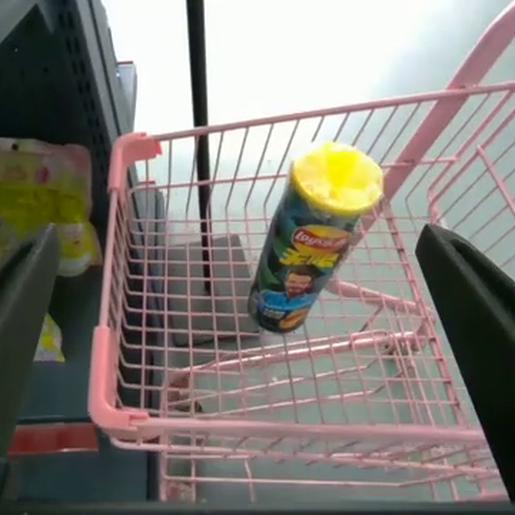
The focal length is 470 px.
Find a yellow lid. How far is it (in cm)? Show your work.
Location: (336, 176)
Opposite edges: (298, 159), (380, 200)
Size in the image = √((380 - 298)² + (200 - 159)²) = 92 px
Real size ≈ 6.3 cm
Distance from the camera = focal length × real size / size in the image = 470 × 6.3 / 92 = 32.2 cm
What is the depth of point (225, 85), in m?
1.74
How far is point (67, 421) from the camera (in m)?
0.49
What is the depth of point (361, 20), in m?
1.97
